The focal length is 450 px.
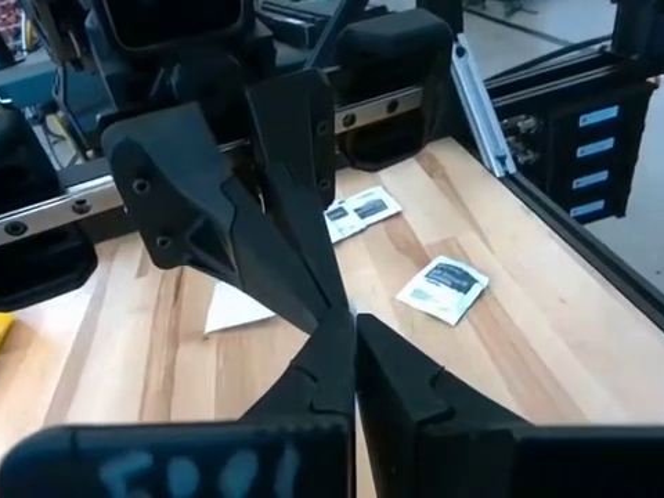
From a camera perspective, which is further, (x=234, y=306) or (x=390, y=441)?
(x=234, y=306)

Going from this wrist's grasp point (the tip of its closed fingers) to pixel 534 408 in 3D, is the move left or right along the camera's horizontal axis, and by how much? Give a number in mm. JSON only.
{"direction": "right", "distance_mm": 103}

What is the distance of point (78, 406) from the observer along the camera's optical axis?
0.32m

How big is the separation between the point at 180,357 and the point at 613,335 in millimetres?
289

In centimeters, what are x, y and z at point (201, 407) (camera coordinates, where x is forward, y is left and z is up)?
(29.2, 8.7, -10.5)

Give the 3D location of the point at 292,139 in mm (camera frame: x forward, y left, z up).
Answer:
(137, 12, 34)

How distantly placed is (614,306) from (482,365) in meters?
0.09

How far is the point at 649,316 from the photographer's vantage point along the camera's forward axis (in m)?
0.27

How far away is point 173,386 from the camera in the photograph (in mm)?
312

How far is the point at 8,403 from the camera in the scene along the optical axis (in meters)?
0.33

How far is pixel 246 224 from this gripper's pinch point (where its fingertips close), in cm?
4.2

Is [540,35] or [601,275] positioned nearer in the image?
[601,275]

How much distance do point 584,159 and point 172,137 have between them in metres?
0.55

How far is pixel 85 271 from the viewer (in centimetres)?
16.0

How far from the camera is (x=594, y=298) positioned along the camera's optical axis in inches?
11.46

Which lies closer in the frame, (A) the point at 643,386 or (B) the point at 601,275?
(A) the point at 643,386

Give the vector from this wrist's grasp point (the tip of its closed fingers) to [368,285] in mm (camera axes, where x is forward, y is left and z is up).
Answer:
(239, -21, -8)

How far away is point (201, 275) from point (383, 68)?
0.951 feet

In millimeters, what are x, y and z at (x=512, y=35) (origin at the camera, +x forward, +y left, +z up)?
(3351, -1334, 1583)

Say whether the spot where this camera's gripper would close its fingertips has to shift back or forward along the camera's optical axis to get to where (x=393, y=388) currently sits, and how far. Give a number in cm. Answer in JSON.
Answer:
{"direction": "back", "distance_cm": 3.9}

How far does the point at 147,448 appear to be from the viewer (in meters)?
0.04

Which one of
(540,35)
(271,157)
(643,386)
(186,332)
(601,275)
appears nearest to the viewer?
(271,157)

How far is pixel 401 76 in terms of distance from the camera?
0.586ft

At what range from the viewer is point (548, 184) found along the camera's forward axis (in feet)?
1.82

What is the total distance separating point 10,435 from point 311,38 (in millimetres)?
615

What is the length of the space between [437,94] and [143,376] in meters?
0.28

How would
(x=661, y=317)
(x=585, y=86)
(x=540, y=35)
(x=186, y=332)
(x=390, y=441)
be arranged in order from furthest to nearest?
(x=540, y=35)
(x=585, y=86)
(x=186, y=332)
(x=661, y=317)
(x=390, y=441)
